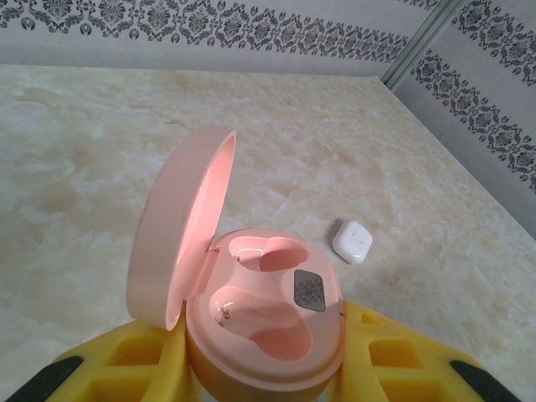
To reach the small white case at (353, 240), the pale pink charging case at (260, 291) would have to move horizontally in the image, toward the right.
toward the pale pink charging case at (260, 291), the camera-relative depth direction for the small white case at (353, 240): closer
